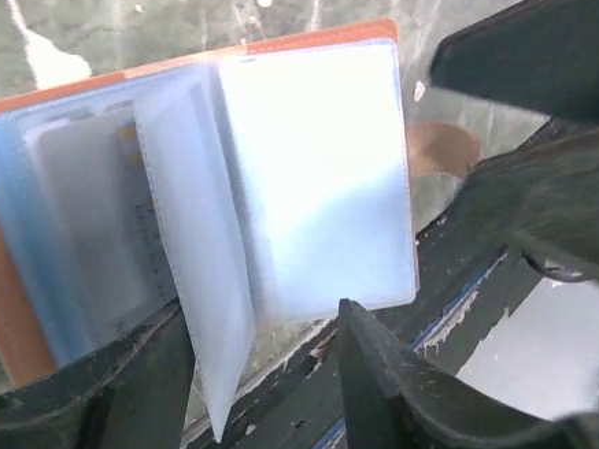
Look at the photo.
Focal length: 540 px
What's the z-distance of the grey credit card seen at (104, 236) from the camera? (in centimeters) 14.7 cm
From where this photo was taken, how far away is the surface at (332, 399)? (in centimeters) 26.0 cm
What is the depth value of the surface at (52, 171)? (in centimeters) 13.4 cm
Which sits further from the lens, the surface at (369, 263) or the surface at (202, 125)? the surface at (369, 263)
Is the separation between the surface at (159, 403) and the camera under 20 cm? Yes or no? yes
